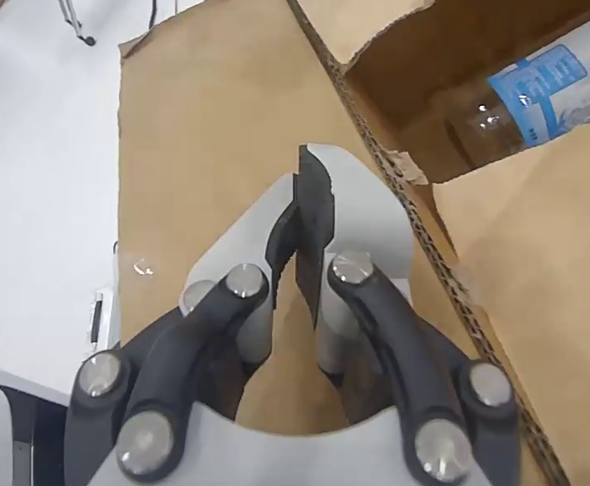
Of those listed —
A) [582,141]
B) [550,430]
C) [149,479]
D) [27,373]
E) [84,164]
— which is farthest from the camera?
[84,164]

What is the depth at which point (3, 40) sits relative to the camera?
3111 millimetres

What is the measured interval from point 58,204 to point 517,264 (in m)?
2.073

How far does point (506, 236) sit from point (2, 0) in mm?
5123

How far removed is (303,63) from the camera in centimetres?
17.7

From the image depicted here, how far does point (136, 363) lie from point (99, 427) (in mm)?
13

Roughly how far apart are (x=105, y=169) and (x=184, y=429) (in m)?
1.892

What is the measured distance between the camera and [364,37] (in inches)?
6.32

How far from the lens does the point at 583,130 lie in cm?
14.0

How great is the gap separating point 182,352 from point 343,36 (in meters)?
0.152

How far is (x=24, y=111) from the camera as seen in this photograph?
238.0 centimetres

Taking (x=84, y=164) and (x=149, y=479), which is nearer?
(x=149, y=479)

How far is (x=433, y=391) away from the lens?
0.223 feet

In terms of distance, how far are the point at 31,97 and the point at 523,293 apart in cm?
303.6

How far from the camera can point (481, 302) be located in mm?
133

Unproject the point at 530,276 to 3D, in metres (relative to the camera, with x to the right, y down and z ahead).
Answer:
(0.076, 0.011, 0.128)

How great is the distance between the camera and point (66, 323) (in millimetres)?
1532

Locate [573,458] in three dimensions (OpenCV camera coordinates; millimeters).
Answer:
(70, 55, 103)

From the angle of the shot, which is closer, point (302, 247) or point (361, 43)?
point (302, 247)

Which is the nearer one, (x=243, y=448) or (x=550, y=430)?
(x=243, y=448)

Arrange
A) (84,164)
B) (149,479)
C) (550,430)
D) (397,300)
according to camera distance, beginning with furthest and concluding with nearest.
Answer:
1. (84,164)
2. (550,430)
3. (397,300)
4. (149,479)

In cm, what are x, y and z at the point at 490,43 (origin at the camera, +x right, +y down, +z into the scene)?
(15.3, -15.5, 28.1)

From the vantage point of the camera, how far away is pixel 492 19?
0.267m
